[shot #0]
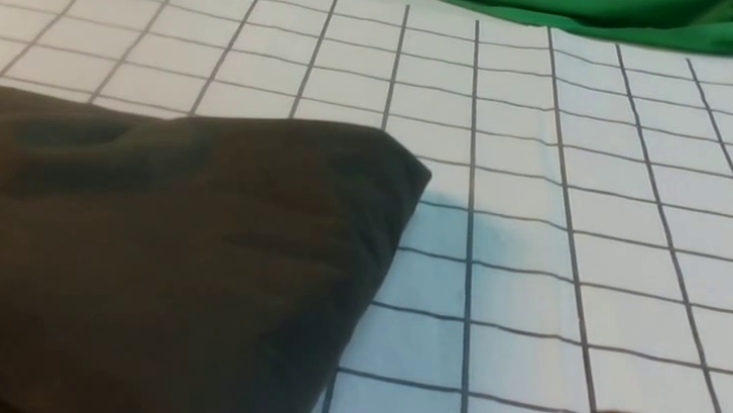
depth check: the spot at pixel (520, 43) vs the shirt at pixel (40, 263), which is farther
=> spot at pixel (520, 43)
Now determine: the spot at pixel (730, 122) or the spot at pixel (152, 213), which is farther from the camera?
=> spot at pixel (730, 122)
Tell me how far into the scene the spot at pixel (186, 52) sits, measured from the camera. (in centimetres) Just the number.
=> 53.1
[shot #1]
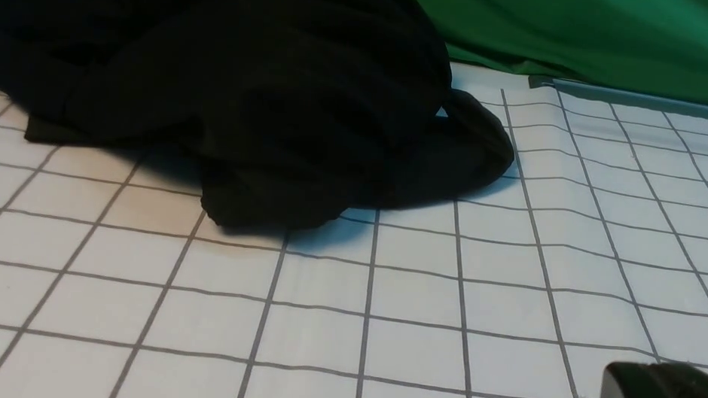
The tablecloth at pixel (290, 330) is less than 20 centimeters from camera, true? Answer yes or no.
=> no
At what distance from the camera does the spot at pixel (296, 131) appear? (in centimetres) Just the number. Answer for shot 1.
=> 36.7
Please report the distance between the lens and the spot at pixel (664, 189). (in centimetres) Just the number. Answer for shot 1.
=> 48.9
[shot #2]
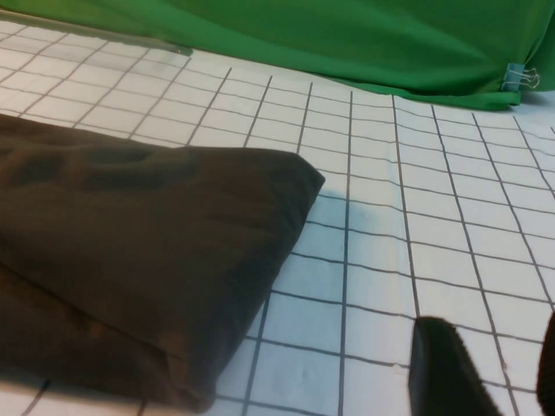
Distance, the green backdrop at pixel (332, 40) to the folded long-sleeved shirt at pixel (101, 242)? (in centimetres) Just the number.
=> 45.2
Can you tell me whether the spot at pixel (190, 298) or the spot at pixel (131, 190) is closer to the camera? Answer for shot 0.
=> spot at pixel (190, 298)
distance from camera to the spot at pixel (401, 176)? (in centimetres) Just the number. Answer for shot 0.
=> 38.4
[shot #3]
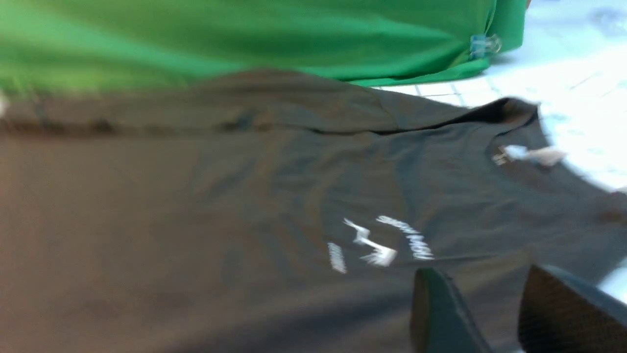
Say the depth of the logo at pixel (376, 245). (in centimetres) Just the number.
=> 36.2
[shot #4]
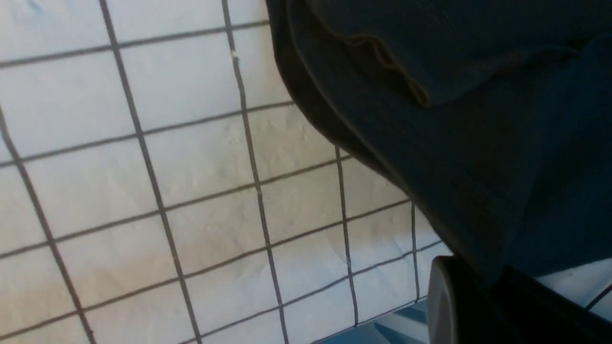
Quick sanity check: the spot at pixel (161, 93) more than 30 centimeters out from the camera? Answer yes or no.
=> no
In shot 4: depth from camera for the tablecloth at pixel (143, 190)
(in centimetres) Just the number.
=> 20.5
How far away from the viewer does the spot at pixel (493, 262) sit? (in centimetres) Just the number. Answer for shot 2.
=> 38.4
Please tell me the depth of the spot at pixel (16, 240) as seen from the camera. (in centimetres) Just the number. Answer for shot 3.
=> 40.3
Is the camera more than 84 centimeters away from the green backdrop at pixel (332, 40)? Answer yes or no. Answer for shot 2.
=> no
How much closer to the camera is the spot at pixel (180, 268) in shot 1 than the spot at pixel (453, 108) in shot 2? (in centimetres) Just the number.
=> 28.0
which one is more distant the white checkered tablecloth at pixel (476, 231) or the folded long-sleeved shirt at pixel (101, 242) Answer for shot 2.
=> white checkered tablecloth
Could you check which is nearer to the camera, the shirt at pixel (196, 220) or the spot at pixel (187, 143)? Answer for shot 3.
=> shirt at pixel (196, 220)
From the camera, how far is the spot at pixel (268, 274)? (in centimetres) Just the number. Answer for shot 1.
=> 35.2
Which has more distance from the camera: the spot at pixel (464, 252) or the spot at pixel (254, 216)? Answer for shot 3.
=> spot at pixel (254, 216)
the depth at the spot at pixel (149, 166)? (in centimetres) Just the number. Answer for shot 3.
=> 48.7
